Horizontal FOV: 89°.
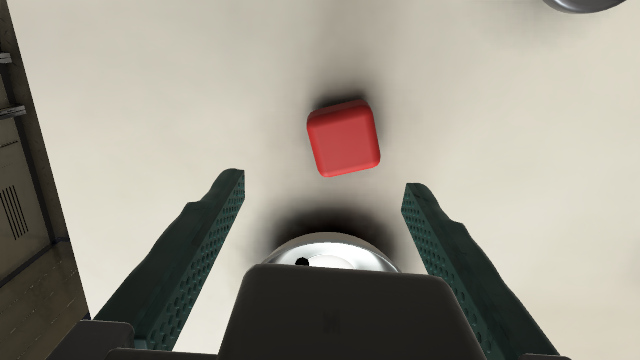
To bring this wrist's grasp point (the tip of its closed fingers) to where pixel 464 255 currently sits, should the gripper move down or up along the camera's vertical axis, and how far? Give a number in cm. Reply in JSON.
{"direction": "down", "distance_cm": 2.0}

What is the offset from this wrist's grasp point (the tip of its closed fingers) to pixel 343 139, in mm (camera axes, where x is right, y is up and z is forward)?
(15, 35, 70)

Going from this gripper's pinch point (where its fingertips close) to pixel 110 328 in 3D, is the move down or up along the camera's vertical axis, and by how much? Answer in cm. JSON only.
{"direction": "down", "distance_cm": 2.6}

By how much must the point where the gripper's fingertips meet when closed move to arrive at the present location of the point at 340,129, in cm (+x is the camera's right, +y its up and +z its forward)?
(1.2, 4.2, 6.7)

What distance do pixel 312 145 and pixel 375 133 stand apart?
47 millimetres

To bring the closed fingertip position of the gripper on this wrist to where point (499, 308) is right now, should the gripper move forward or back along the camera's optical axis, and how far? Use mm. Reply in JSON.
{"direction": "back", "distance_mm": 80}

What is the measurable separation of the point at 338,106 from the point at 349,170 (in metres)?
0.049

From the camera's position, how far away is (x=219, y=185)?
0.144 meters

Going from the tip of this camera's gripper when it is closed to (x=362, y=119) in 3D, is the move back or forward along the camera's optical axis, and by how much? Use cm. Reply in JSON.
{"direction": "forward", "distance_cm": 6.4}

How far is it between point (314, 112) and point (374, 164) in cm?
6.0

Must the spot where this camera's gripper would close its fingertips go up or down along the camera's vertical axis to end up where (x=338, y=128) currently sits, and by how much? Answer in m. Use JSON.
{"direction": "up", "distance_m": 0.042}

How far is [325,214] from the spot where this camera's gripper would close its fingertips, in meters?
0.139

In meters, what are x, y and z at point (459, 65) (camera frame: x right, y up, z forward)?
(0.106, 0.087, 0.251)

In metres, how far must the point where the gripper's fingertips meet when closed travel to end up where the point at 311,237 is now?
0.111

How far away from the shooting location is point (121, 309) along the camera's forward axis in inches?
3.08

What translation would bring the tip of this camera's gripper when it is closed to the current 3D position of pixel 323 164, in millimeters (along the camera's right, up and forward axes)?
(0, 17, 79)

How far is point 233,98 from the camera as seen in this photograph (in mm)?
262

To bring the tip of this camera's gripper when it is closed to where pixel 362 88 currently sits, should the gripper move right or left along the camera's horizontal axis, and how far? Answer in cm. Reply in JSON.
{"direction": "right", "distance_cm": 3.1}

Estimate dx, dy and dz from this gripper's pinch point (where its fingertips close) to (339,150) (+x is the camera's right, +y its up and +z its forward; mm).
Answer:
(12, 27, 74)

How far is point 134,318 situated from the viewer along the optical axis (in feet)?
0.250
